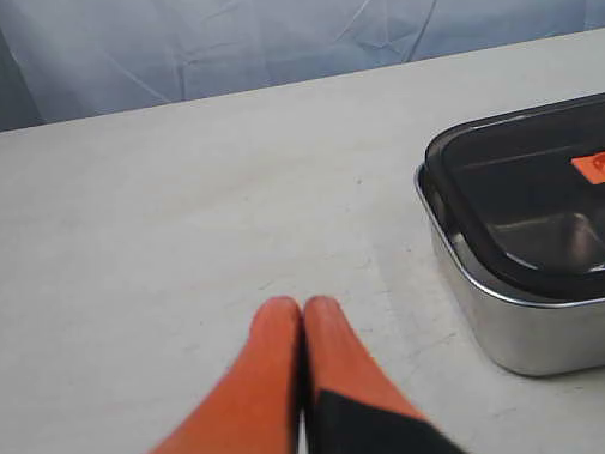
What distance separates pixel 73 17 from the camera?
68.4 cm

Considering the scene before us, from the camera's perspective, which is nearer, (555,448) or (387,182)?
(555,448)

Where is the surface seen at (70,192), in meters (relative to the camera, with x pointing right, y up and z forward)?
(-0.213, 0.032, 0.538)

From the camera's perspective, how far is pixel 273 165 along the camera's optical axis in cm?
52.6

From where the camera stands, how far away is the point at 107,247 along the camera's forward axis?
18.09 inches

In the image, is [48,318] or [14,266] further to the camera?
[14,266]

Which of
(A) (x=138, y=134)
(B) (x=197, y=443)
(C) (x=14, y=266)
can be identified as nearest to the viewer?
(B) (x=197, y=443)

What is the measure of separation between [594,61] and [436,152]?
1.142 feet

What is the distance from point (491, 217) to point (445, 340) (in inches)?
3.15

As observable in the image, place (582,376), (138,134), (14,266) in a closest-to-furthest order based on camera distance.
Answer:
(582,376)
(14,266)
(138,134)

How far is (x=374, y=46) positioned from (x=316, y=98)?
14.8cm

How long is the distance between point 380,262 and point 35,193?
0.34 m

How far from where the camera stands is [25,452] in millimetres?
322

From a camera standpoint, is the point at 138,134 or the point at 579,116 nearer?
the point at 579,116

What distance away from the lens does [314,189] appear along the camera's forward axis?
48.5cm

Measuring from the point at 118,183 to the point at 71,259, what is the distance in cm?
10.7

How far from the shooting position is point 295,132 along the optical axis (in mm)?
574

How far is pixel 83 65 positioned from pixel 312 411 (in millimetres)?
722

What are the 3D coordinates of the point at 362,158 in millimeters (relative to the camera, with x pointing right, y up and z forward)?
(53, 60, 514)

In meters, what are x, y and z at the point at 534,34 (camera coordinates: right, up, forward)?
(0.289, 0.241, 0.730)

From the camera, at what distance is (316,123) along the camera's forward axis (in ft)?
1.91

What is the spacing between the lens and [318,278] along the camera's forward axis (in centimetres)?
39.8

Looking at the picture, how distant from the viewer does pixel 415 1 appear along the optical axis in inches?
27.32
